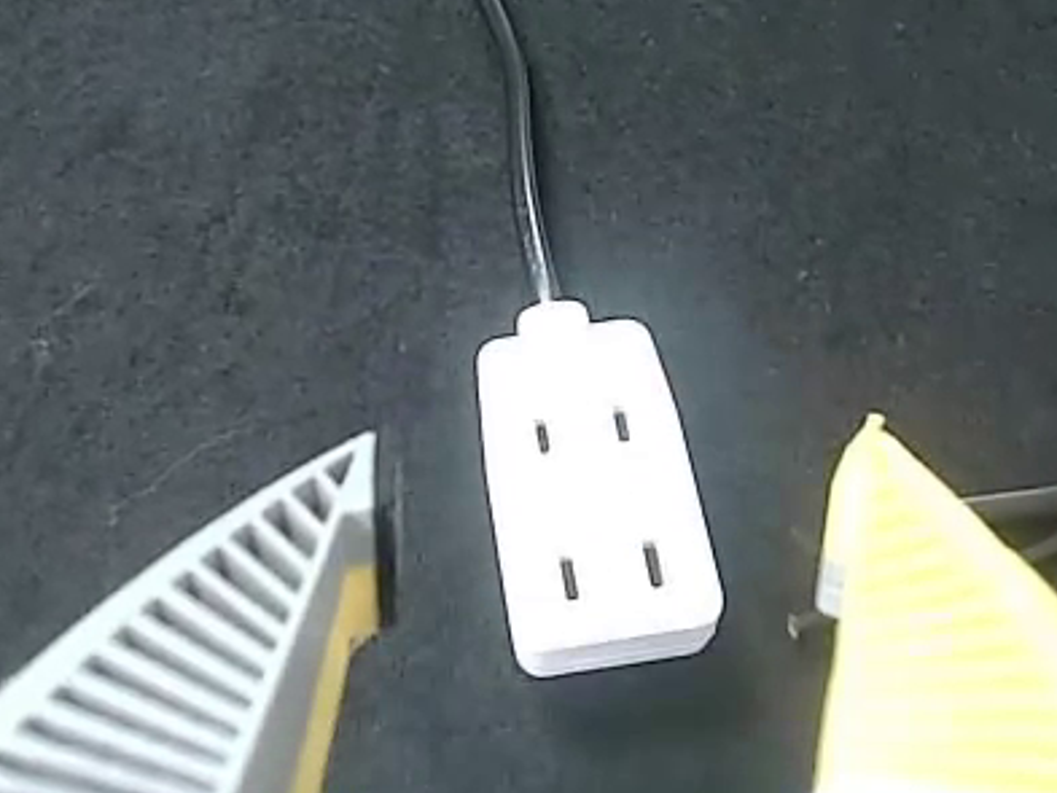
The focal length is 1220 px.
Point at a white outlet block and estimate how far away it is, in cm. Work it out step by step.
Pixel: (593, 498)
Opposite edges: (564, 301), (624, 664)
Span in the image = √((624 - 564)² + (664 - 301)²) = 368 px
True span ≈ 5.5 cm
Depth = focal length · true span / span in the image = 1220 · 5.5 / 368 = 18.2 cm
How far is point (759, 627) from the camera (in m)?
0.183
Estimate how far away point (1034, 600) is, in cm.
9.3
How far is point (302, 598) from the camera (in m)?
0.098
